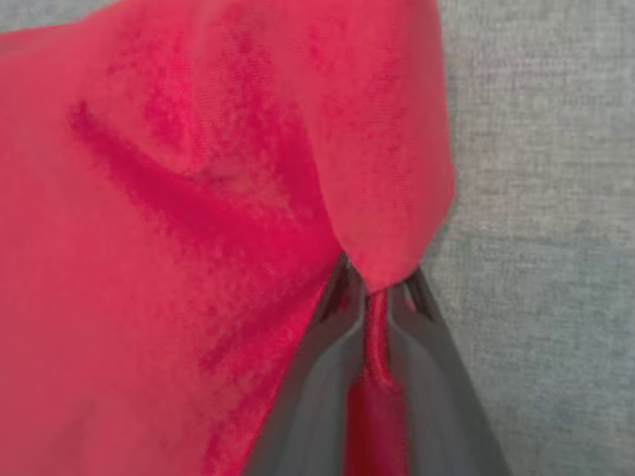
**The point at [547, 107] — depth? Give it in cm. Return JSON.**
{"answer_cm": 9.0}

**Give me the depth of the point at [540, 80]. Give it in cm. Return JSON.**
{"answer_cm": 9.1}

**How far does the point at [515, 399] lie from the point of view of this shot? Give it in cm. Return JSON.**
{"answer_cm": 9.7}

**Tell me the distance between the point at [583, 134] and the point at [515, 399]. Give it in cm. Return JSON.**
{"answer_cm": 6.3}

**Between the point at [516, 314] and the point at [482, 126], what's the distance? Give it in cm. Return JSON.**
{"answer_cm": 4.4}

